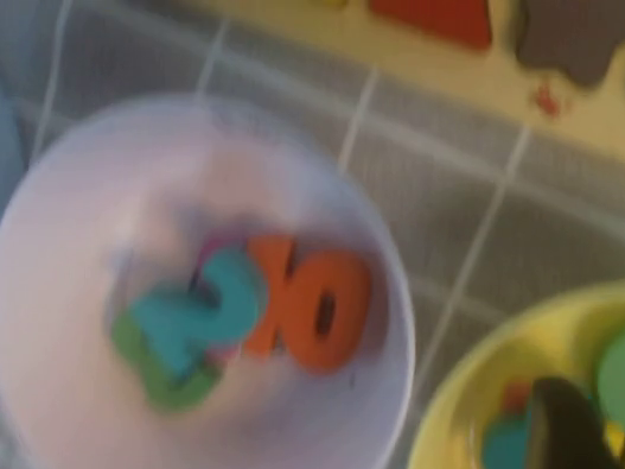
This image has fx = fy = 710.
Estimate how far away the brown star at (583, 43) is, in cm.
19.1
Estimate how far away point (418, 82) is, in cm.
21.1
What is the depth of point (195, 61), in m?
0.224
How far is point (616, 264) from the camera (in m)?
0.216
